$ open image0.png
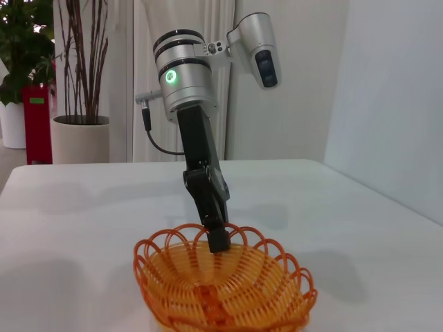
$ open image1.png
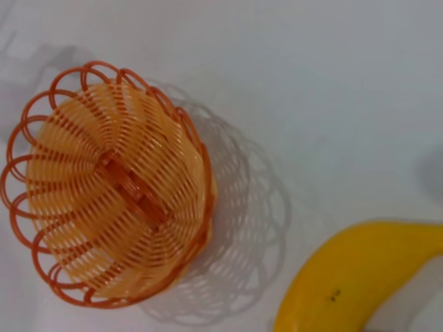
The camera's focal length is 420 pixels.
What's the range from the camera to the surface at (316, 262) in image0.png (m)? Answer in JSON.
{"estimate_m": 0.465}
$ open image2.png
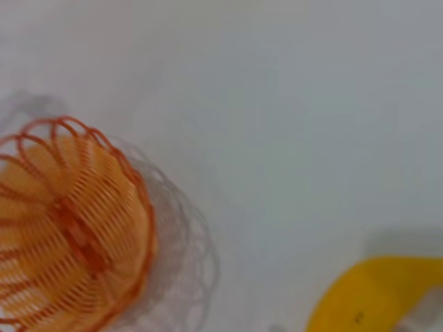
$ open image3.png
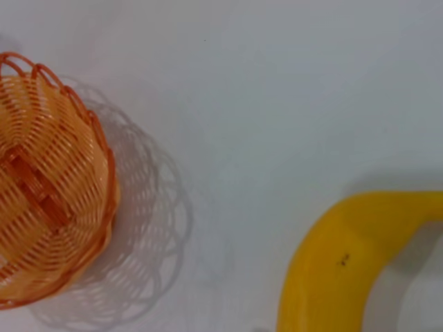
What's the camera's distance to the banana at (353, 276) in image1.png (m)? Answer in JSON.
{"estimate_m": 0.186}
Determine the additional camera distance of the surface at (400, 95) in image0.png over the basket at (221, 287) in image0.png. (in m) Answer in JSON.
{"estimate_m": 0.304}
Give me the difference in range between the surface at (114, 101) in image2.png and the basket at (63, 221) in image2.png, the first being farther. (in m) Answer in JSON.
{"estimate_m": 0.064}
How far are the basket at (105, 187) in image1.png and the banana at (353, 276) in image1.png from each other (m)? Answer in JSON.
{"estimate_m": 0.176}
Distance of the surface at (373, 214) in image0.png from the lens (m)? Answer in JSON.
{"estimate_m": 0.623}
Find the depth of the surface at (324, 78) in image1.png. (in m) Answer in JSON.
{"estimate_m": 0.252}
